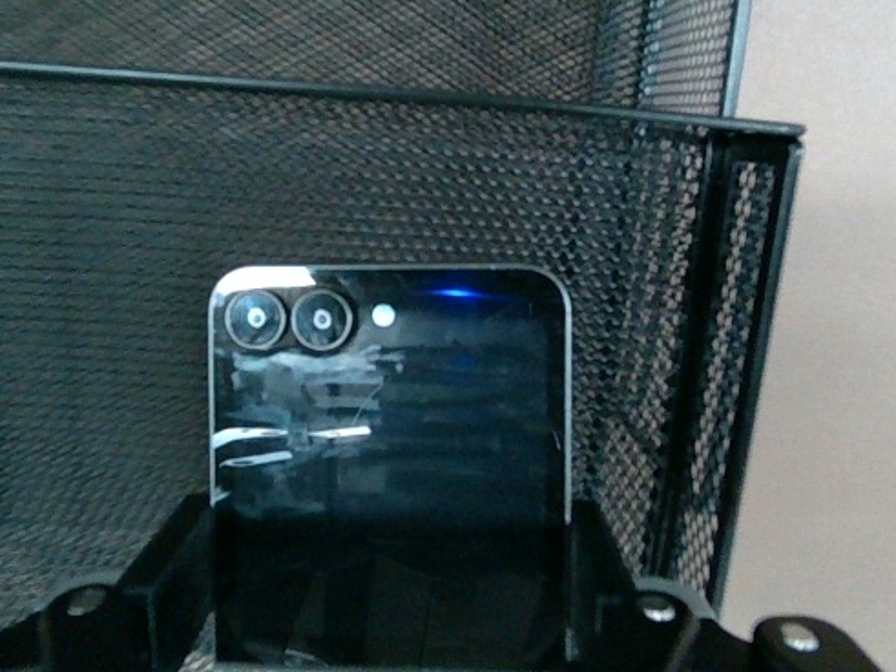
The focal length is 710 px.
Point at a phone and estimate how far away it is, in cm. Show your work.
Position in the image: (389, 402)
Edge pixels: (390, 267), (390, 665)
Size in pixels = 665 - 267 = 398 px
Physical size ≈ 7.6 cm
Distance = focal length · physical size / size in pixels = 710 · 7.6 / 398 = 13.6 cm
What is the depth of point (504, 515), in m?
0.136
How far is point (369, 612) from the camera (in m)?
0.134
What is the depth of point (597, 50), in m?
0.270
